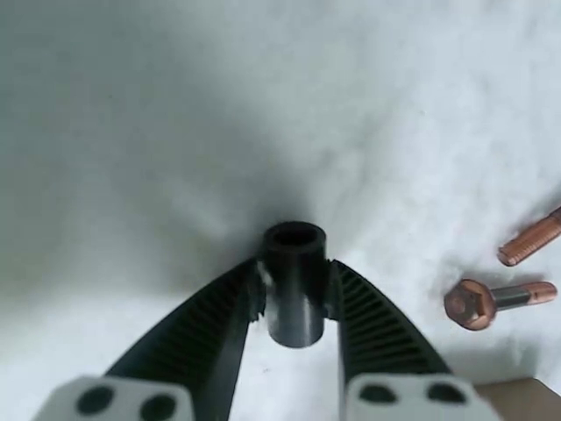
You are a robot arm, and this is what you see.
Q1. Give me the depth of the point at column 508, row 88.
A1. 0.13 meters

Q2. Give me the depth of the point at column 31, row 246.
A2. 0.09 meters

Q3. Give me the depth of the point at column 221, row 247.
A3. 0.11 meters

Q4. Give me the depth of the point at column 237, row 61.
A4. 0.09 meters

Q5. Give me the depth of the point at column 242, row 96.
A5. 0.09 meters

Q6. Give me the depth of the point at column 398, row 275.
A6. 0.15 meters

